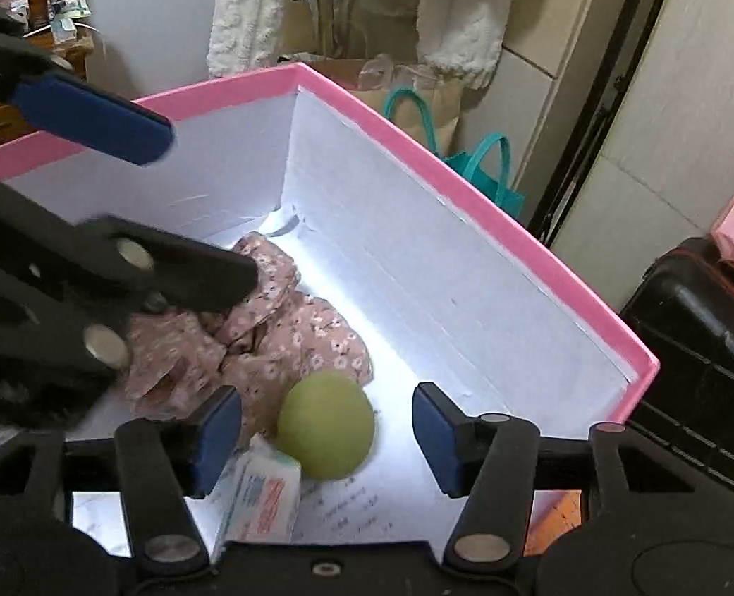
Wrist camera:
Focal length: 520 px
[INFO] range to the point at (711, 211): 28in
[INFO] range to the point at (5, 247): 3in
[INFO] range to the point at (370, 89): 38in
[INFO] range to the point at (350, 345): 9in
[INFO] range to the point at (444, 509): 9in
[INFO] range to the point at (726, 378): 22in
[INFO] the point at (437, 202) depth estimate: 8in
